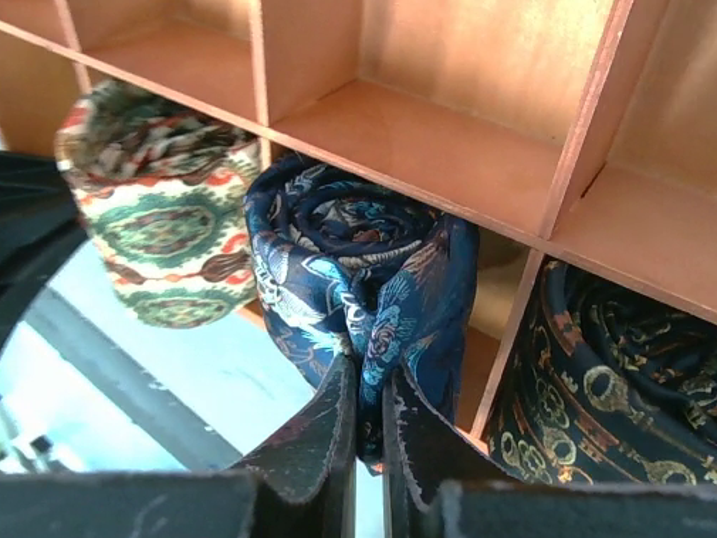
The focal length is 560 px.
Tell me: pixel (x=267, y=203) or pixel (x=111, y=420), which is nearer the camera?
Pixel (x=267, y=203).

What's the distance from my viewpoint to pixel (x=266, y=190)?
14.4 centimetres.

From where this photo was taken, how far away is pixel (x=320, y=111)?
16.5 centimetres.

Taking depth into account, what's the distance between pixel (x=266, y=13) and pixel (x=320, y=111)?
3.3 centimetres.

